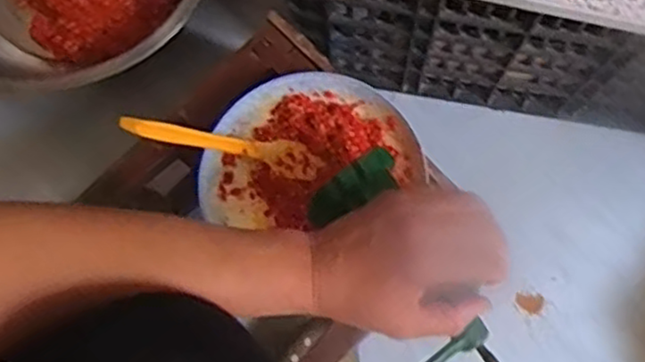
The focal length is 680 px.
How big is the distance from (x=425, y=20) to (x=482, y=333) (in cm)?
30.5

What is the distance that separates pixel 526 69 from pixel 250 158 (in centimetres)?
32.8

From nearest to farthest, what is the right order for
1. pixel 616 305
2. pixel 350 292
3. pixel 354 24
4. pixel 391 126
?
pixel 350 292
pixel 391 126
pixel 354 24
pixel 616 305

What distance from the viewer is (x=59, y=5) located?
0.83m

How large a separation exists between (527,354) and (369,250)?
0.42 m

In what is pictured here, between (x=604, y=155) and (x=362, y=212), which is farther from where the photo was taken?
(x=604, y=155)

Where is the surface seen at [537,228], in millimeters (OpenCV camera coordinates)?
(255, 57, 793)

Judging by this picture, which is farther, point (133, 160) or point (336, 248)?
point (133, 160)

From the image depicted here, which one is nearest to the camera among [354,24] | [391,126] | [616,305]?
[391,126]

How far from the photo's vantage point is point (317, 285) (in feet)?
1.45

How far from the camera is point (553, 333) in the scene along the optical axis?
77.7 centimetres

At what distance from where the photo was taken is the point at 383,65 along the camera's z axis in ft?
2.65

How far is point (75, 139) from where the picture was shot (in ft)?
2.66

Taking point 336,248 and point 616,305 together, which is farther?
point 616,305

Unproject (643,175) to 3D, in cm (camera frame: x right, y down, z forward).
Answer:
(37.9, -0.7, 77.8)

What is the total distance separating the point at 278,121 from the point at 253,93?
0.04 m

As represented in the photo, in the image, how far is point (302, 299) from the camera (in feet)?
1.43

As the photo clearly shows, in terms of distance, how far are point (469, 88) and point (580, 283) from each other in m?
0.26

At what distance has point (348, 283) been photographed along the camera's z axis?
0.44 metres

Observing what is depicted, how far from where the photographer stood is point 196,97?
68.7 centimetres

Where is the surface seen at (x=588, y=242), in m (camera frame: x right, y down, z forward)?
(0.313, 0.073, 0.783)

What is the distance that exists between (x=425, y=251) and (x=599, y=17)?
262mm

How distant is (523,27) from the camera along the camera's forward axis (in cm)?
61.7
